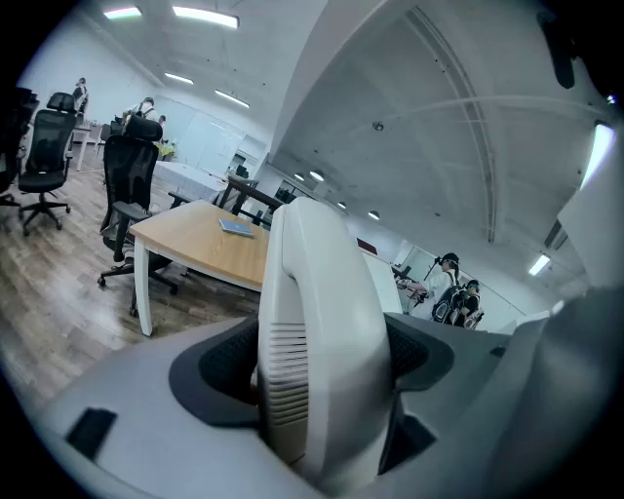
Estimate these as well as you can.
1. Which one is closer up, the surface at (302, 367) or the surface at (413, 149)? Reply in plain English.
Between the surface at (413, 149) and the surface at (302, 367), the nearer to the camera turns out to be the surface at (302, 367).
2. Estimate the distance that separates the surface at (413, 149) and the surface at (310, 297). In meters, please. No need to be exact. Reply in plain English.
Measured in 3D, the distance from the surface at (413, 149) to the surface at (310, 297) is 3.8 meters.
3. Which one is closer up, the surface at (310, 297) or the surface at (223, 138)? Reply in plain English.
For the surface at (310, 297) versus the surface at (223, 138), closer to the camera is the surface at (310, 297).
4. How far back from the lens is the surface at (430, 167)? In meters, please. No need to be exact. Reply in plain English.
The distance between the lens and the surface at (430, 167) is 2.6 meters.
